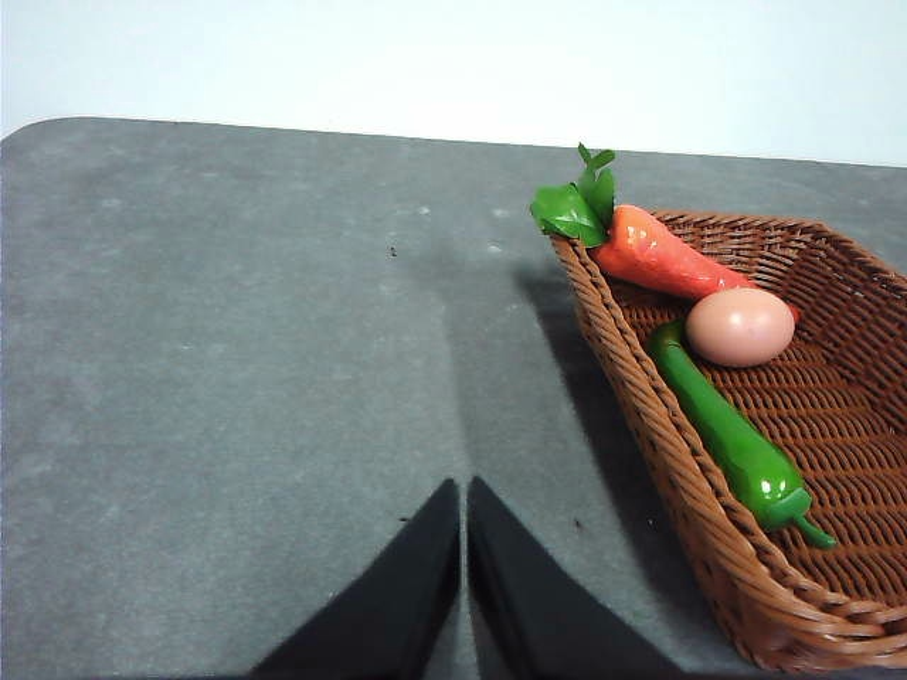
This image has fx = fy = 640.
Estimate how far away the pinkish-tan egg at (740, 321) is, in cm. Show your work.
True span ~ 4.4 cm
Edge pixels: (740, 288), (740, 366)
Span in pixels = 366 - 288 = 78 px
Depth = focal length * true span / span in pixels = 640 * 4.4 / 78 = 36.1 cm
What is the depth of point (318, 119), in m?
0.71
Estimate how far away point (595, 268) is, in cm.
33.7
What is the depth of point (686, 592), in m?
0.26
